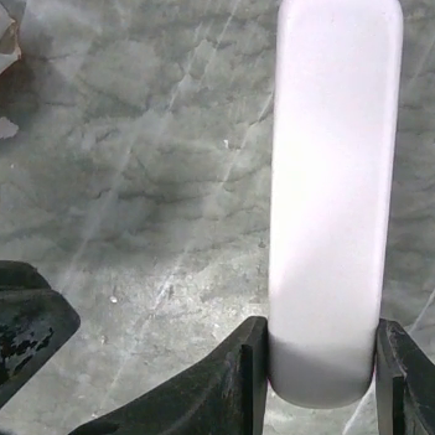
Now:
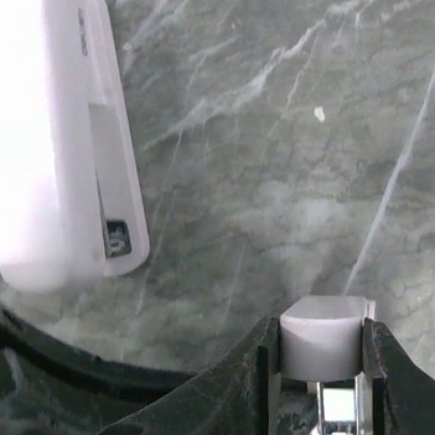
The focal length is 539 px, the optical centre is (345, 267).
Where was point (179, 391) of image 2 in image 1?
on the gripper
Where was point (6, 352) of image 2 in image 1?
moved
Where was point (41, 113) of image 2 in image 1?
out of view
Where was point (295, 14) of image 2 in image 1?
out of view
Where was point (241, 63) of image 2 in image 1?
out of view
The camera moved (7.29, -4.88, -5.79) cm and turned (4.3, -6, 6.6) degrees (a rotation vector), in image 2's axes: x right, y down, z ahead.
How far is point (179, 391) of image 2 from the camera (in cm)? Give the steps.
Match in image 1: it moves with the camera, so can't triangulate
Depth by eye ≈ 9.6 cm
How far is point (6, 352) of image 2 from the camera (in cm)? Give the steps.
Match in image 1: it moved, so can't triangulate
Depth by eye ≈ 11.9 cm
